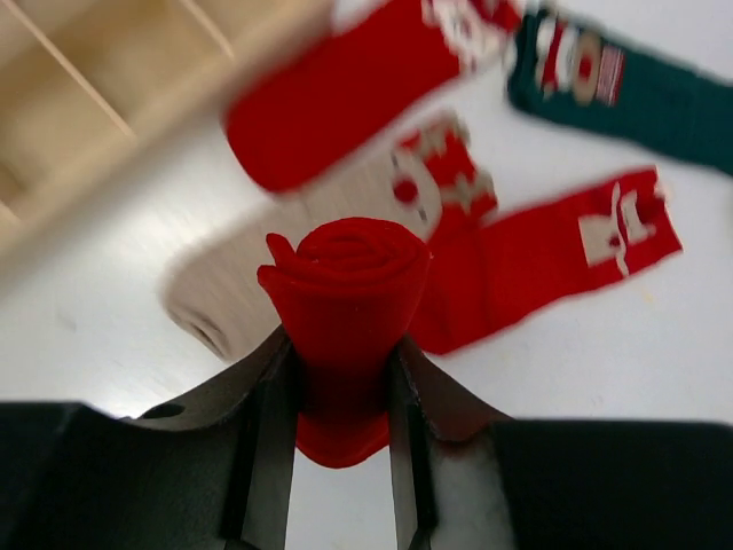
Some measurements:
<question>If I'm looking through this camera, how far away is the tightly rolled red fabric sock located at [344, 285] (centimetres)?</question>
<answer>Estimated at 10.6 cm.</answer>
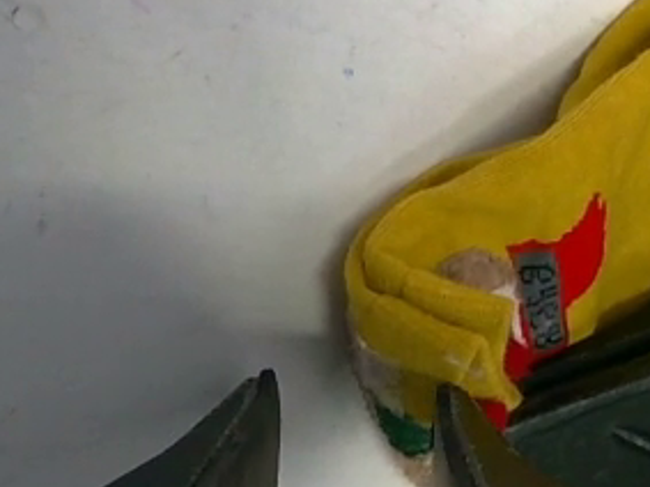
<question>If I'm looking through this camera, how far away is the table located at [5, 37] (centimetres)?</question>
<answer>Estimated at 11.2 cm.</answer>
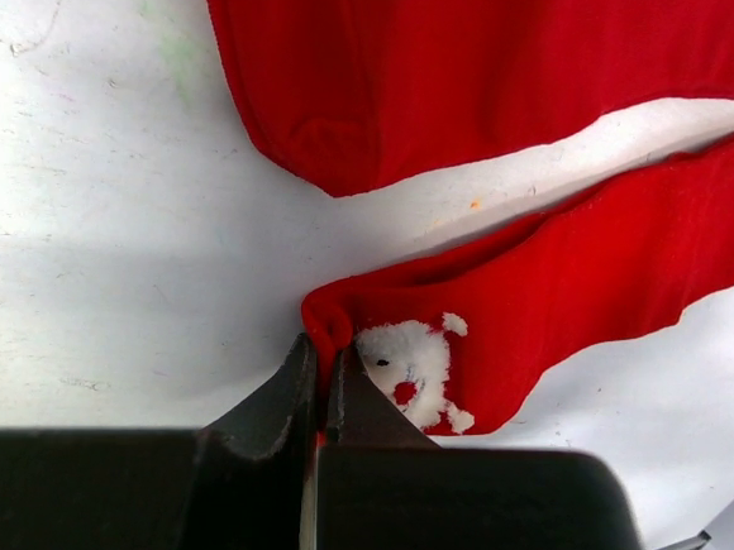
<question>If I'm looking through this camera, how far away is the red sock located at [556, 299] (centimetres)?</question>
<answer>Estimated at 17.6 cm.</answer>
